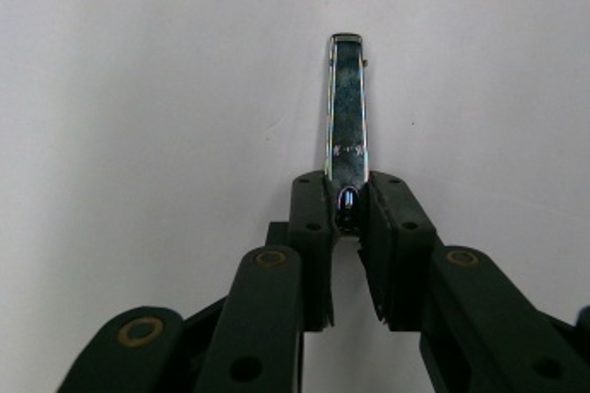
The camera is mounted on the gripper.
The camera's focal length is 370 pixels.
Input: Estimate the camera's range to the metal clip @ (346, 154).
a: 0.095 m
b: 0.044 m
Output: a
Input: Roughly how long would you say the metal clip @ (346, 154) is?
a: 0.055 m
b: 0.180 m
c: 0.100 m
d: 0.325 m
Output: a
